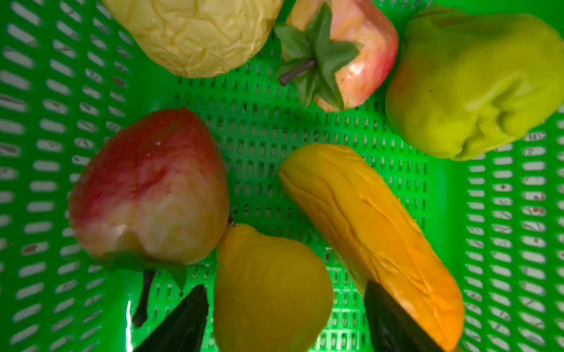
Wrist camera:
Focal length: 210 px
**Find a yellow round fruit and give the pixel.**
(271, 296)

**How far into the scene is point (393, 341), counting from the camera (mm)? Number only.**
71

**How far is point (422, 15) from where the picture was taken (mm)? Number only.**
120

